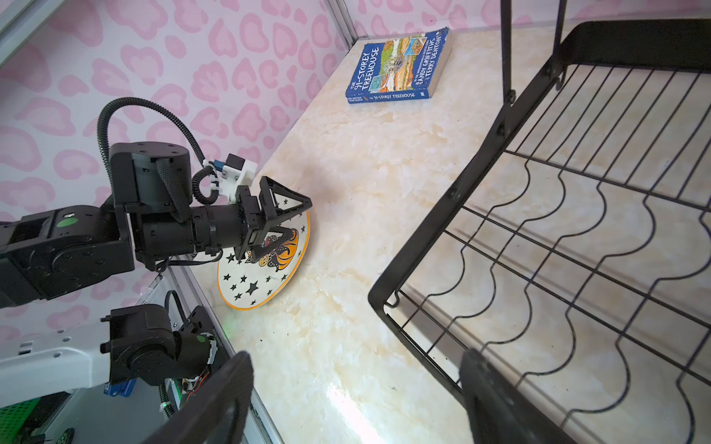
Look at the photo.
Prompt: Give the lateral move that would center the gripper on the starred plate at (250,286). (in millimeters) Format: JSON Use signs: + is right.
Response: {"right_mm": -182}

